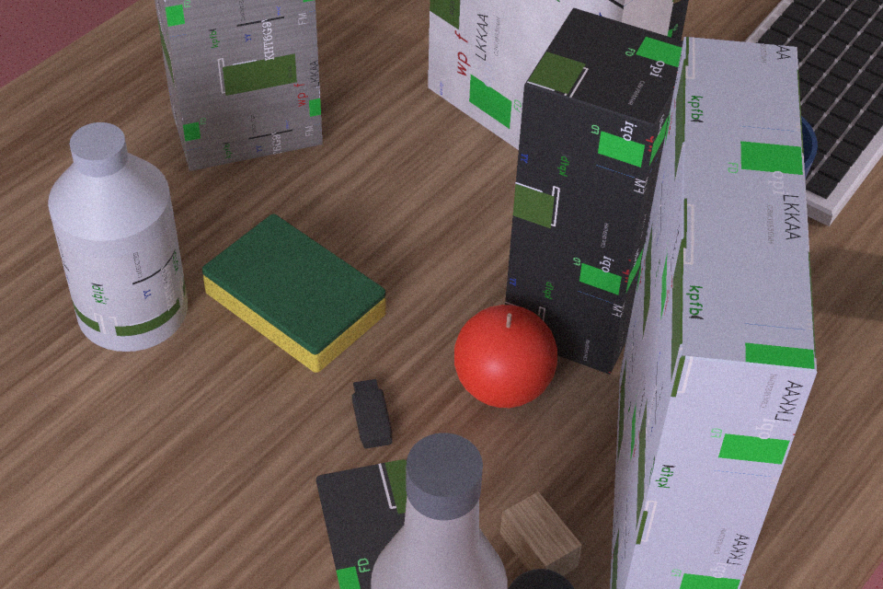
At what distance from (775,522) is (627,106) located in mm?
257

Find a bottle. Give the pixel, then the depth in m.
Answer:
(118, 243), 0.833 m

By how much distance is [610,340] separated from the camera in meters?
0.878

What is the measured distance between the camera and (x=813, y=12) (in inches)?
43.66

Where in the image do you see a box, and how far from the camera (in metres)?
(589, 180), 0.792 metres

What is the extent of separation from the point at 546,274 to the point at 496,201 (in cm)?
14.5

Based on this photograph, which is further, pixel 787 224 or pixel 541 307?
pixel 541 307

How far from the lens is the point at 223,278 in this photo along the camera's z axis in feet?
2.996

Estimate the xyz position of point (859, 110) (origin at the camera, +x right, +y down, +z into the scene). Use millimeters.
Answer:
(292, -128, 1037)

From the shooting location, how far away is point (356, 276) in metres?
0.917

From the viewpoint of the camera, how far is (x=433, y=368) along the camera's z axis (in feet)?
2.962

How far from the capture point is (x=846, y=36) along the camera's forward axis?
108.7 cm

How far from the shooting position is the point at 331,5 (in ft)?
3.683

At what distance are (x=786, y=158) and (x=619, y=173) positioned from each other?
5.60 inches

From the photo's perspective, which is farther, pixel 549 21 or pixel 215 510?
pixel 549 21

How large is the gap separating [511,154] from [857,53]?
0.269 meters

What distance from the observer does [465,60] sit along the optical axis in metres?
1.013

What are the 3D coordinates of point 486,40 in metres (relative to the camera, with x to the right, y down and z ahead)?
(0.030, -0.168, 0.984)
